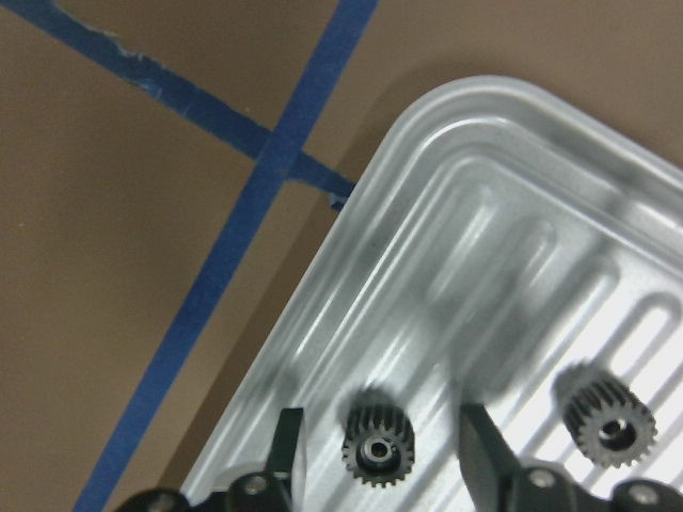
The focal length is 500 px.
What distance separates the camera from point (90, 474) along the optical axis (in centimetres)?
17.6

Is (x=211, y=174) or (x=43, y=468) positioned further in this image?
(x=43, y=468)

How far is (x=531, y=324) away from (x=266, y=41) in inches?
4.41

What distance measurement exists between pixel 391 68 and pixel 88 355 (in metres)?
0.135

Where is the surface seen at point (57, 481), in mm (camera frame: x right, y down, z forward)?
(-103, 82, 178)

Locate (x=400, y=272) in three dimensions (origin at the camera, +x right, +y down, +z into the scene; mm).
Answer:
(17, 5, 147)

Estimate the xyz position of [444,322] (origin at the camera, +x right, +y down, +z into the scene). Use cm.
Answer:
(3.0, 2.0, 14.8)

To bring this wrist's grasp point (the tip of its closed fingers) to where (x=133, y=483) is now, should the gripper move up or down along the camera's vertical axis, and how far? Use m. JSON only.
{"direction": "down", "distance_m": 0.022}

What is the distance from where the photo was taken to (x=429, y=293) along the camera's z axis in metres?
0.147

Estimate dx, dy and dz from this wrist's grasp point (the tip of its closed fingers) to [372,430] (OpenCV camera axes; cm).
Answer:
(-0.3, -0.7, -1.6)

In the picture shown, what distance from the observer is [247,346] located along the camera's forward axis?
15.9 cm

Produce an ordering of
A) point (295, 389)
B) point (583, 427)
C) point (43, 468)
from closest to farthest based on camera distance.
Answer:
1. point (583, 427)
2. point (295, 389)
3. point (43, 468)

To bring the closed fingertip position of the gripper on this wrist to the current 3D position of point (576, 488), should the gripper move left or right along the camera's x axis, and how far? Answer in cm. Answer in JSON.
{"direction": "right", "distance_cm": 4.3}

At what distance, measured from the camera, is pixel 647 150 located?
13.3 centimetres

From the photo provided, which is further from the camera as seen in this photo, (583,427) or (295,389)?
(295,389)

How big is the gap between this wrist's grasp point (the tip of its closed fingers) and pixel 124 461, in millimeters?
90

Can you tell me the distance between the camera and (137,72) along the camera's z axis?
5.85 inches

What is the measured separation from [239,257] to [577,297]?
0.330ft

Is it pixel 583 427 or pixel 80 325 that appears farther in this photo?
pixel 80 325

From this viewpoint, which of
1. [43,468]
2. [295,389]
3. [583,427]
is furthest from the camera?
[43,468]

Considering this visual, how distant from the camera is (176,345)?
0.162 metres

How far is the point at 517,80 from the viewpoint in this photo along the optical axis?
12.9 cm

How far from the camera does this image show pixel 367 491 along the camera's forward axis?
0.527 feet

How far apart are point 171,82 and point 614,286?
0.463 feet

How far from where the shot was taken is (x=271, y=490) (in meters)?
0.110

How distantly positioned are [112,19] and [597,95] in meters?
0.140

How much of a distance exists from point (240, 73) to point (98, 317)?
0.092m
